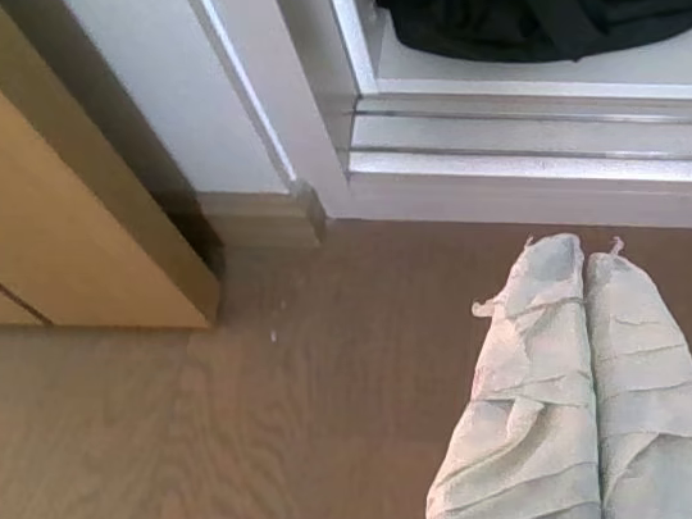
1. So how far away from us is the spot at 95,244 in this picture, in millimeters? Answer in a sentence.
The camera sees the spot at 95,244 at a depth of 659 millimeters.
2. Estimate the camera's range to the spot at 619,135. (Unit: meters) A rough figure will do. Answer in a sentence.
The distance between the lens and the spot at 619,135 is 0.75 meters.
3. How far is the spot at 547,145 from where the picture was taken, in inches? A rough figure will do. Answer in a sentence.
The camera is separated from the spot at 547,145 by 30 inches.
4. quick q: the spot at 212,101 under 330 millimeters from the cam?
no
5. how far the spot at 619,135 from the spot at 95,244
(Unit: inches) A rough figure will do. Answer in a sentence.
The real-world distance between the spot at 619,135 and the spot at 95,244 is approximately 18 inches.
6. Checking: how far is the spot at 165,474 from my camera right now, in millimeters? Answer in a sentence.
Seen from the camera, the spot at 165,474 lies at a depth of 761 millimeters.
